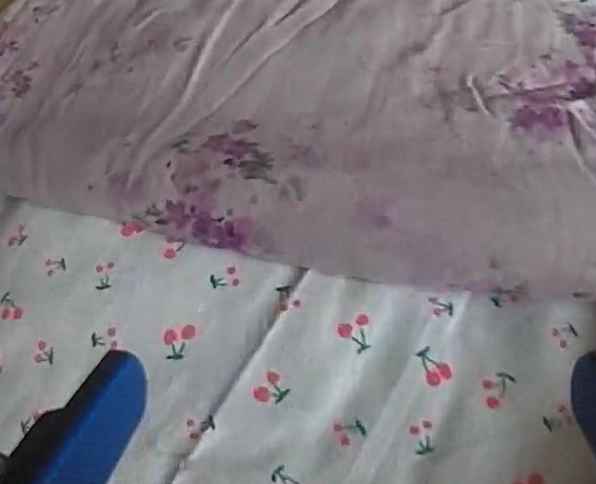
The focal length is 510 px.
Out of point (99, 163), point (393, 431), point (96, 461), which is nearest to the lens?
point (96, 461)

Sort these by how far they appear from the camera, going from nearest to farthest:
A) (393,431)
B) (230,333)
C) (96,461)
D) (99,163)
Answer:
(96,461), (393,431), (230,333), (99,163)

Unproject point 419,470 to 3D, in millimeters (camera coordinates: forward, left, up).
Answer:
(181, -45, -89)

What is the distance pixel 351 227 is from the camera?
7.95 inches

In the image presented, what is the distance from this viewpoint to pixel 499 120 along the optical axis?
0.711ft

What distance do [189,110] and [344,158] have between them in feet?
0.267

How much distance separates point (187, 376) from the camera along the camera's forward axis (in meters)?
0.203

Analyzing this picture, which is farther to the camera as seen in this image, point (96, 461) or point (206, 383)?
point (206, 383)

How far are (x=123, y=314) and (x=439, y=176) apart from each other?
14.7 cm

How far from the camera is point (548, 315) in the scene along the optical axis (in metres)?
0.208

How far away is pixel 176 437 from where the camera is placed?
0.190 m

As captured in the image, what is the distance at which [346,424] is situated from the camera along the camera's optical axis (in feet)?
0.629

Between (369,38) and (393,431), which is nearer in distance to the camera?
(393,431)

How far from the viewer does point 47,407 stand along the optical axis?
0.199 metres

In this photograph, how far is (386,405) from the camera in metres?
0.195

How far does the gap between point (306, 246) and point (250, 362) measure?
0.053 metres

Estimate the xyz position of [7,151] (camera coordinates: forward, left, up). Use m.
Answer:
(0.252, 0.164, 0.048)

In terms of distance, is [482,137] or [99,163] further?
[99,163]

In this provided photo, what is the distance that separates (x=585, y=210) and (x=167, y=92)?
0.200 m

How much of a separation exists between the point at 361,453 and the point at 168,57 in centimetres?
21.3

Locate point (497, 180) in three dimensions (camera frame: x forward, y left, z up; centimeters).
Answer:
(19.3, -7.9, 2.4)

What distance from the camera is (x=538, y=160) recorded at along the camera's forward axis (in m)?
0.201

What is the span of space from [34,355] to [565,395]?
9.24 inches
